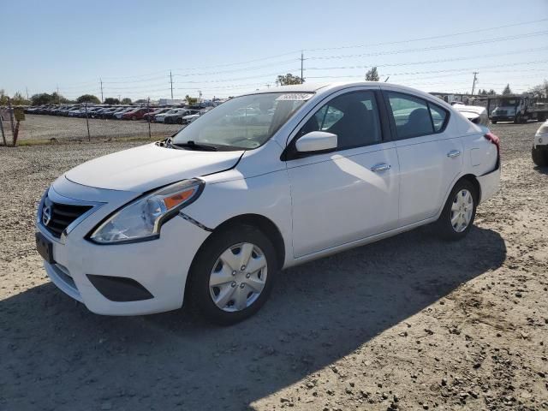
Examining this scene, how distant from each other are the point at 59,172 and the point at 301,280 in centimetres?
784

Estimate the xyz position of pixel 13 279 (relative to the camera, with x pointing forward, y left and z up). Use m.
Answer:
(4.07, 2.32, -0.66)

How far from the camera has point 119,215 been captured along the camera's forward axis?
2812 mm

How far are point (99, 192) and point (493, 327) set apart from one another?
2.85 meters

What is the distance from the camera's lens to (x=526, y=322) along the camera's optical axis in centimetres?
328

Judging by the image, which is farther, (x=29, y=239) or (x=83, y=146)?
(x=83, y=146)

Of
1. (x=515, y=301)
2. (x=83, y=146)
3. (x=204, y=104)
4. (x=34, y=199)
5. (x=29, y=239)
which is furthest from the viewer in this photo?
(x=204, y=104)

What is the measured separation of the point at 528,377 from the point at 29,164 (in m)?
11.8

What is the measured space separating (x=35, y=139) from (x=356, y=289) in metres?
21.2

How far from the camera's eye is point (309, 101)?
3686mm

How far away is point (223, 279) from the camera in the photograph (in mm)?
3096

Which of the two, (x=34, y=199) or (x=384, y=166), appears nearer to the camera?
(x=384, y=166)

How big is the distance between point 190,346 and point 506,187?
22.0 ft

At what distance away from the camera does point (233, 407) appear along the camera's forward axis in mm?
2434

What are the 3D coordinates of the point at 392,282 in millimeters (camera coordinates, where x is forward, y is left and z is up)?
(3984, -1033, -675)

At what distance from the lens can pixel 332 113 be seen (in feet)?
12.5

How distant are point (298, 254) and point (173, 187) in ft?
3.71

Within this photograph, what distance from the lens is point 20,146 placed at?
1664 cm

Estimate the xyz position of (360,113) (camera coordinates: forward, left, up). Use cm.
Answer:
(402, -76, 81)

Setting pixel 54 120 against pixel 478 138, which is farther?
pixel 54 120

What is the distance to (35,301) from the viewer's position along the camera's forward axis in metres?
3.65

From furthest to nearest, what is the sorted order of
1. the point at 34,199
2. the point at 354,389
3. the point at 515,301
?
the point at 34,199 → the point at 515,301 → the point at 354,389

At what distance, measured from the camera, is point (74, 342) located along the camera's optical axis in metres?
3.07
